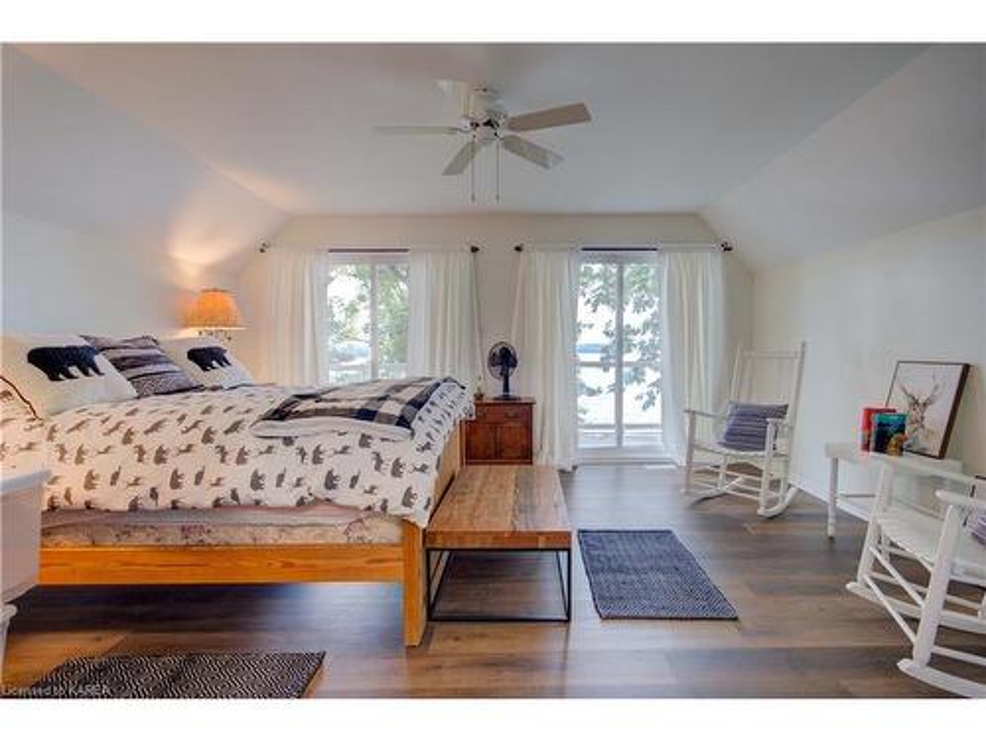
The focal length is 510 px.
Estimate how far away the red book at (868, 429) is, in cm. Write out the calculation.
Edge pixels: (889, 407), (861, 449)
Physical span ≈ 27.3 cm
Span in the image = √((889 − 861)² + (449 − 407)²) = 50 px
Distance = focal length × physical span ÷ span in the image = 510 × 27.3 ÷ 50 = 278.5 cm
